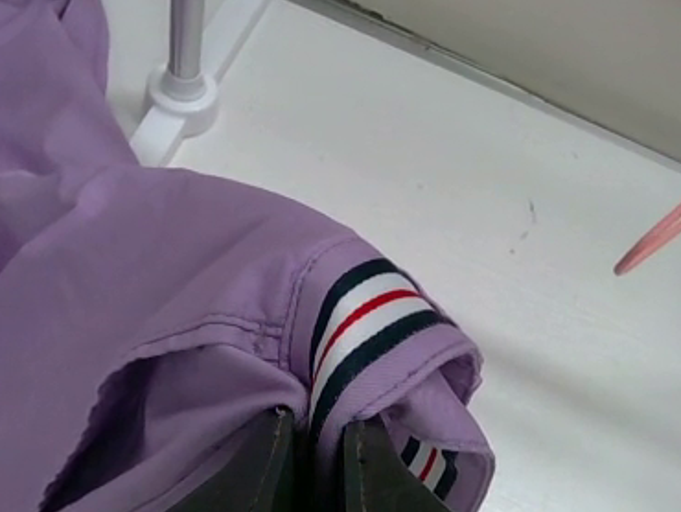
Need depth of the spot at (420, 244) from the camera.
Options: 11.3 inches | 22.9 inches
22.9 inches

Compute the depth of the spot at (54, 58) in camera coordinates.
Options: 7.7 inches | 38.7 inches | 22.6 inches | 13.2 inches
22.6 inches

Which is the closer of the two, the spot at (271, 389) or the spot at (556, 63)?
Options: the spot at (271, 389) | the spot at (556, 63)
the spot at (271, 389)

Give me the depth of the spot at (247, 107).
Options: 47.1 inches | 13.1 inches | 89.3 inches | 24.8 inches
24.8 inches

